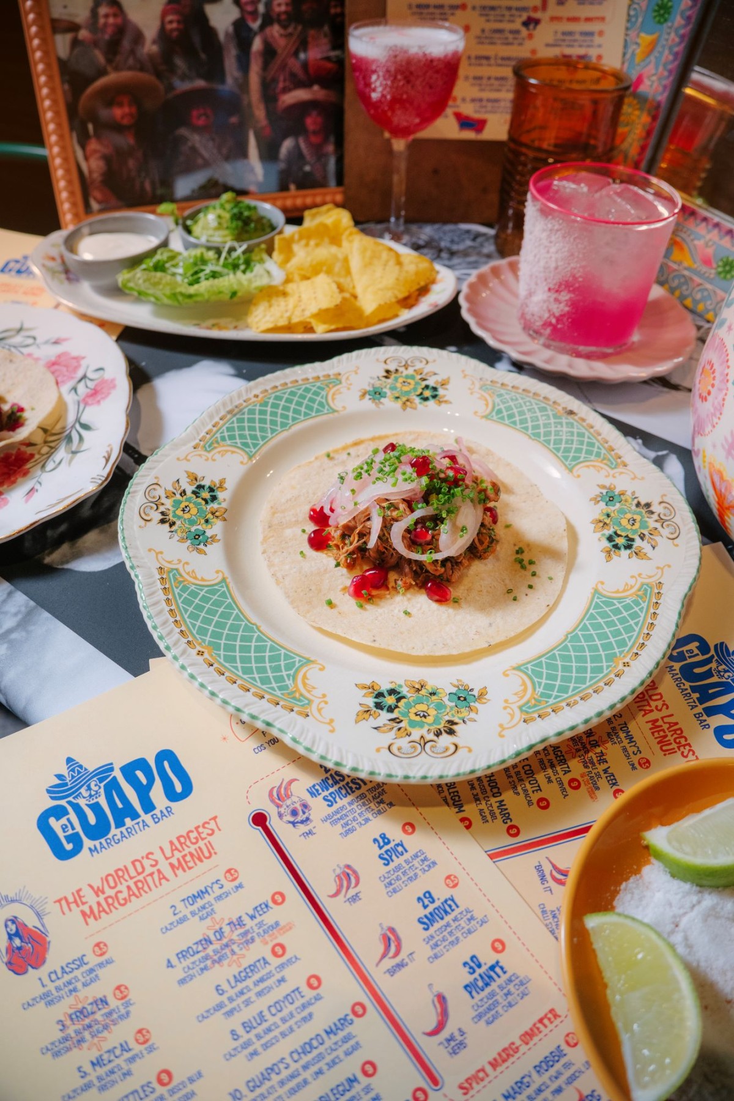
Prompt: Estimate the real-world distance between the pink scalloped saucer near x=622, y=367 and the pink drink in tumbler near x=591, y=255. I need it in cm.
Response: About 7.0 centimeters, straight-line.

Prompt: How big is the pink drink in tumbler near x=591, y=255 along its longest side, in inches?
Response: close to 4.2 inches

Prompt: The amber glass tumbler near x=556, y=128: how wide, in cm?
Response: roughly 7.1 centimeters

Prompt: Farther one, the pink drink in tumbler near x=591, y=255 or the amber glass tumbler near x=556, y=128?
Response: The amber glass tumbler is more distant.

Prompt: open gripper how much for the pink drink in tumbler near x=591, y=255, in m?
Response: 0.077 meters, roughly.

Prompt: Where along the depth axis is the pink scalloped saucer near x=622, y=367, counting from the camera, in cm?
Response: It's 52.8 centimeters away.

